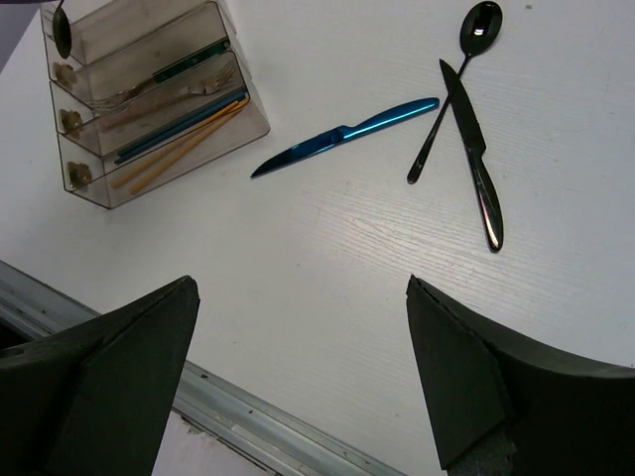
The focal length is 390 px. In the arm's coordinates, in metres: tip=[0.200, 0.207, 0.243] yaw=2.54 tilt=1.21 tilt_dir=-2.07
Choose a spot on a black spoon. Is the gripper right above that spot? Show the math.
Black spoon: pixel (483, 20)
Spot straight below the gripper: (373, 333)
Offset right in the image ≈ 0.128 m
Offset up in the image ≈ 0.312 m
Image right, in the arm's axes = (cos(yaw), sin(yaw)) = (cos(2.54), sin(2.54)) = (-0.824, 0.566)
Image up, in the arm's axes = (-sin(yaw), cos(yaw)) = (-0.566, -0.824)
Move = offset right · image right + offset up · image up = 0.128 · (-0.824, 0.566) + 0.312 · (-0.566, -0.824) = (-0.282, -0.185) m
Goal = tip + move = (0.200, 0.207) + (-0.282, -0.185) = (-0.082, 0.022) m
Distance to move = √((-0.282)² + (-0.185)²) = 0.337 m
Lined up (within 0.02 m)? 0.337 ≥ 0.02, so no
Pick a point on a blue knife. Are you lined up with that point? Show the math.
Blue knife: pixel (342, 134)
Spot straight below the gripper: (373, 333)
Offset right in the image ≈ -0.025 m
Offset up in the image ≈ 0.211 m
Image right, in the arm's axes = (cos(yaw), sin(yaw)) = (cos(2.54), sin(2.54)) = (-0.824, 0.566)
Image up, in the arm's axes = (-sin(yaw), cos(yaw)) = (-0.566, -0.824)
Move = offset right · image right + offset up · image up = -0.025 · (-0.824, 0.566) + 0.211 · (-0.566, -0.824) = (-0.099, -0.188) m
Goal = tip + move = (0.200, 0.207) + (-0.099, -0.188) = (0.101, 0.019) m
Distance to move = √((-0.099)² + (-0.188)²) = 0.212 m
Lined up (within 0.02 m)? 0.212 ≥ 0.02, so no
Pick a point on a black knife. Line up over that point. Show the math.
Black knife: pixel (461, 106)
Spot straight below the gripper: (373, 333)
Offset right in the image ≈ 0.100 m
Offset up in the image ≈ 0.225 m
Image right, in the arm's axes = (cos(yaw), sin(yaw)) = (cos(2.54), sin(2.54)) = (-0.824, 0.566)
Image up, in the arm's axes = (-sin(yaw), cos(yaw)) = (-0.566, -0.824)
Move = offset right · image right + offset up · image up = 0.100 · (-0.824, 0.566) + 0.225 · (-0.566, -0.824) = (-0.210, -0.129) m
Goal = tip + move = (0.200, 0.207) + (-0.210, -0.129) = (-0.010, 0.078) m
Distance to move = √((-0.210)² + (-0.129)²) = 0.246 m
Lined up already (within 0.02 m)? 0.246 ≥ 0.02, so no
